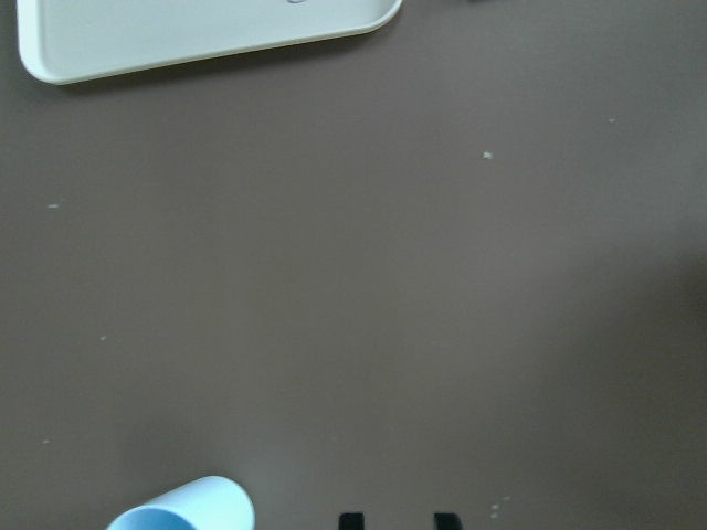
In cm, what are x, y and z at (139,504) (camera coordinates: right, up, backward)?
(-15.8, -17.7, -37.4)

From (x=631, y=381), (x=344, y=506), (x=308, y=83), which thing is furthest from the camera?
(x=308, y=83)

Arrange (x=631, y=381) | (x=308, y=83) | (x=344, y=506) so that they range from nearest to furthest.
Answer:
(x=631, y=381)
(x=344, y=506)
(x=308, y=83)

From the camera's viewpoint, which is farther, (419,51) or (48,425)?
(48,425)

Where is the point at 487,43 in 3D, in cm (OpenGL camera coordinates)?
(9.3, 15.4, -35.7)

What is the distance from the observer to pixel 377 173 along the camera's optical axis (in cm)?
36.3

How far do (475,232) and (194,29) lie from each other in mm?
262

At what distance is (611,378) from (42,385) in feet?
1.352

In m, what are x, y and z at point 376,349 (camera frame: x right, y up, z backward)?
(0.015, -0.060, -0.355)

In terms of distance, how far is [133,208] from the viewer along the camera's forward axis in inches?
15.37

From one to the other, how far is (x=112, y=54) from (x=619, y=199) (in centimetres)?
39.0

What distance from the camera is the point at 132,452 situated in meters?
0.378

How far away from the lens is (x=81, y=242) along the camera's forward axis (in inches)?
15.57

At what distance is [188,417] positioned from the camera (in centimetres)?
37.3

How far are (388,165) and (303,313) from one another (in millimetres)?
121

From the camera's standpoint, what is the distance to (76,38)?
16.03 inches

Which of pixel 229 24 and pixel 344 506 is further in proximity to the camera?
pixel 229 24

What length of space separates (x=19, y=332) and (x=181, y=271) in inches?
5.65

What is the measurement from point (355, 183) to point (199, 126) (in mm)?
129

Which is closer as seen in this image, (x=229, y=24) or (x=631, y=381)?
(x=631, y=381)

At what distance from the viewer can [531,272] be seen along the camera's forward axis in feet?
1.123

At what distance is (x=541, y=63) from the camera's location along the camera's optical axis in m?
0.350

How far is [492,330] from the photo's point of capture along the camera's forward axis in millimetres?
344
